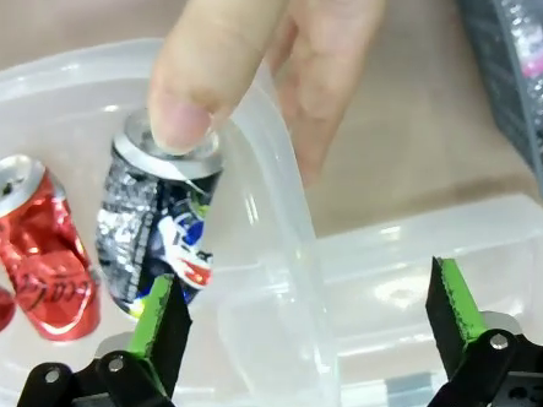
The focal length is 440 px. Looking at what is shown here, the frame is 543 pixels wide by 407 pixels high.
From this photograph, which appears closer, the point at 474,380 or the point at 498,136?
the point at 474,380

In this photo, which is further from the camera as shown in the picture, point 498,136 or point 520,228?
point 498,136

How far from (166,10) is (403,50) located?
20.7 cm

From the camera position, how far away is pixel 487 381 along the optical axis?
0.271ft

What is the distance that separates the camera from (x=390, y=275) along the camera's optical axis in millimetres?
448

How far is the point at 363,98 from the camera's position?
1.214 feet

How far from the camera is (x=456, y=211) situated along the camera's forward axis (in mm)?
402

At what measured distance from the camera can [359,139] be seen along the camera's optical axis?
15.24 inches

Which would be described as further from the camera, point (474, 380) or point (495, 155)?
point (495, 155)

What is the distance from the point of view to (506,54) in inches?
9.49

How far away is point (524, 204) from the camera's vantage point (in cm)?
37.8

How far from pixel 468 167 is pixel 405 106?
86mm

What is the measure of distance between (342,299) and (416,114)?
0.211 m

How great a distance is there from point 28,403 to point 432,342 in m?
0.483

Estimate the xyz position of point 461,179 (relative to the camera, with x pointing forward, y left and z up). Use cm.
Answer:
(39.1, -17.7, 2.1)

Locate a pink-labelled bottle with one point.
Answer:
[521, 38]

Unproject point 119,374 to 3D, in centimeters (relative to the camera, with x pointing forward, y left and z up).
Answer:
(9.6, 3.6, -4.0)

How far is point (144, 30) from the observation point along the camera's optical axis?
1.201 ft
